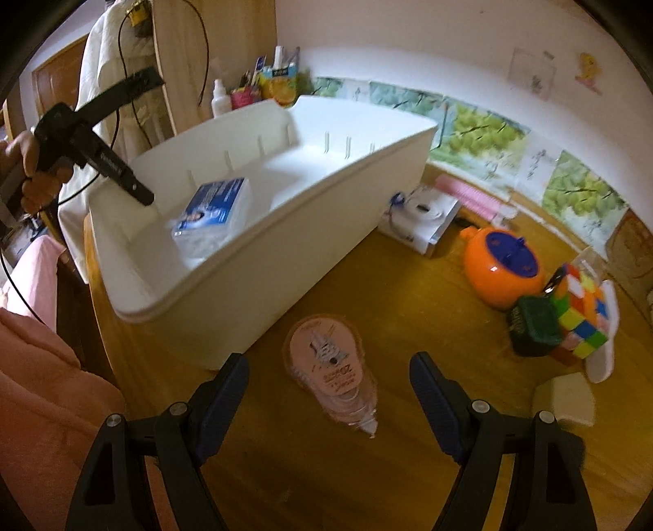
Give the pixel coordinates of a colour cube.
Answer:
[580,319]

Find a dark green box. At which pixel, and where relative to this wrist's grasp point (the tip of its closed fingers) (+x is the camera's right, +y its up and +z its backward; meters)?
(533, 327), offset (0.126, 0.012, 0.011)

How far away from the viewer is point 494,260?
0.160 m

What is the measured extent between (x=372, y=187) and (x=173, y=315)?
149 mm

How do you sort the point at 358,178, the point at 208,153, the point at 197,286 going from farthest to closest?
the point at 208,153 → the point at 358,178 → the point at 197,286

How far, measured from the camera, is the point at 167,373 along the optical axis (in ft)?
0.484

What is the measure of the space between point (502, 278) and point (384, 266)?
0.318 feet

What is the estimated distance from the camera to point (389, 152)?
0.156 m

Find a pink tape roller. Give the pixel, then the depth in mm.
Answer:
(327, 368), 149 mm

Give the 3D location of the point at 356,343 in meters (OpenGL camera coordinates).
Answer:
(0.017, -0.036, -0.161)

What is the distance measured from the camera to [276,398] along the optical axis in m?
0.142

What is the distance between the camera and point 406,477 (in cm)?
11.0

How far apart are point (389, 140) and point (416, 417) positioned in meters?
0.284

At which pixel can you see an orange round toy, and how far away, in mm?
(504, 266), 156 mm

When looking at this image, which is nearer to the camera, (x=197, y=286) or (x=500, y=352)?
(x=197, y=286)

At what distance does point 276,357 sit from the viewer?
6.24 inches

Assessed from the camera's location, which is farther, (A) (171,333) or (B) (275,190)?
(B) (275,190)

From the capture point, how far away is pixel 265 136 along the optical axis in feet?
1.071

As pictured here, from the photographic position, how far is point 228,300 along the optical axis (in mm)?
115

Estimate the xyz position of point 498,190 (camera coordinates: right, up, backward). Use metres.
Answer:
(0.253, 0.146, -0.297)

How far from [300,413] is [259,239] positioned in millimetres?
102
